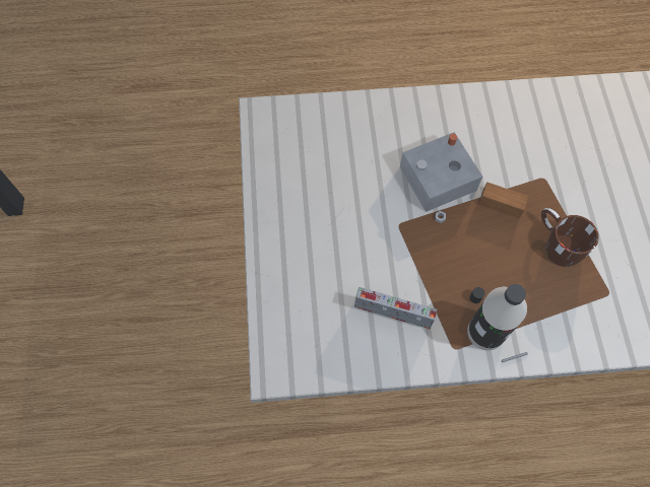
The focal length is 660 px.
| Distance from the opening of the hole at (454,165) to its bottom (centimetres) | 1.9 |
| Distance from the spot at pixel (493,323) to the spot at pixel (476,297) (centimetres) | 13.3 |
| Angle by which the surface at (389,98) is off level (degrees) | 0 |
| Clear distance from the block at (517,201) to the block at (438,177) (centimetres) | 1.1 |
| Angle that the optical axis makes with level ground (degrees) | 65 |
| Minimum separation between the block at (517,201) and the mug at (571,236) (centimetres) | 3.0 |
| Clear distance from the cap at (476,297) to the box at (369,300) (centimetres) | 8.0 |
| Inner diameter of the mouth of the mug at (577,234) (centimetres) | 7.1 |
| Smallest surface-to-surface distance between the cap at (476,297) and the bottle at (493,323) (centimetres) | 2.2 |
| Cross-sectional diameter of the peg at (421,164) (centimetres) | 1.9 |
